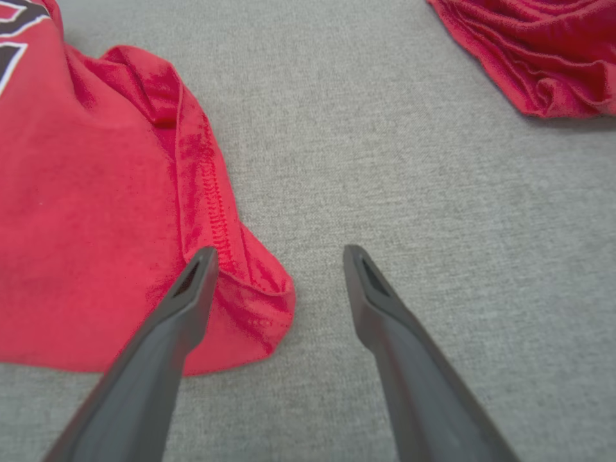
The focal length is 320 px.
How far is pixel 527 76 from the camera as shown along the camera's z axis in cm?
16.3

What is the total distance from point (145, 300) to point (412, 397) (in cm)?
8.7

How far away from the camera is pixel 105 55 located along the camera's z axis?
0.153 meters

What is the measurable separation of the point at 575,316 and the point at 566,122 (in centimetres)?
9.5

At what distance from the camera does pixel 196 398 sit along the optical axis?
99 mm

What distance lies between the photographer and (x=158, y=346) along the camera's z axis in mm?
67

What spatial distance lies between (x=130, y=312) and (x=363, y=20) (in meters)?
0.217

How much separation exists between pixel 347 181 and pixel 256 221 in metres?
0.042

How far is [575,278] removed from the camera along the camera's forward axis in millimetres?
121

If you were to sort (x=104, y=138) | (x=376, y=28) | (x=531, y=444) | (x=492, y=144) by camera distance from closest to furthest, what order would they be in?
(x=531, y=444) < (x=104, y=138) < (x=492, y=144) < (x=376, y=28)

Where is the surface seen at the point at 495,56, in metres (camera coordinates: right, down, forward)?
(0.099, -0.093, 0.177)

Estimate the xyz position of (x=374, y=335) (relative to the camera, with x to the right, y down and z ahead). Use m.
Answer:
(0.017, 0.027, 0.083)

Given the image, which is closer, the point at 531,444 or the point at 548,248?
the point at 531,444

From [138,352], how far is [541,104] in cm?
19.0

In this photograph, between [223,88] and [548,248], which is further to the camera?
[223,88]

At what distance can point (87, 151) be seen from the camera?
0.117m

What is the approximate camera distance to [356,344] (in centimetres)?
10.8

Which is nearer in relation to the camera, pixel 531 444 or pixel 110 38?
pixel 531 444

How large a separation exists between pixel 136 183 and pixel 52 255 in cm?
4.0

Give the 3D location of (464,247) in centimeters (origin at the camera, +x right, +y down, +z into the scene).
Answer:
(5.8, 0.6, 12.6)

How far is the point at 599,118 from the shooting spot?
0.160 m

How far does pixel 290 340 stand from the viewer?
0.108 metres

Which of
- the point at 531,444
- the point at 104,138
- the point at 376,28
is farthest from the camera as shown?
the point at 376,28
